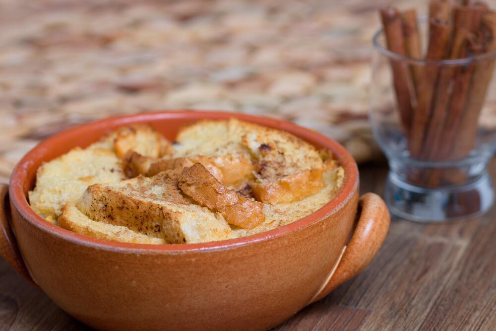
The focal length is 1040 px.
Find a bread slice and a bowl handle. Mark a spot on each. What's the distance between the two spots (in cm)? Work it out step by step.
Bread slice: at (154, 210), depth ≈ 39.2 cm
Bowl handle: at (359, 243), depth ≈ 42.6 cm
Gap across the image ≈ 8.2 cm
Depth gap = 42.6 - 39.2 = 3.4 cm
Total distance = √(gap across the image² + depth gap²) = √(8.2² + 3.4²) = 8.9 cm
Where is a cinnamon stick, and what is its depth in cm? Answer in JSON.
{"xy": [461, 75], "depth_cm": 50.1}
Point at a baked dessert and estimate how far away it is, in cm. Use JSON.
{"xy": [185, 183], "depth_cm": 40.7}
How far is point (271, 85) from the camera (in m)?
0.64
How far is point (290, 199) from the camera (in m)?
0.42
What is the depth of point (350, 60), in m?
0.68
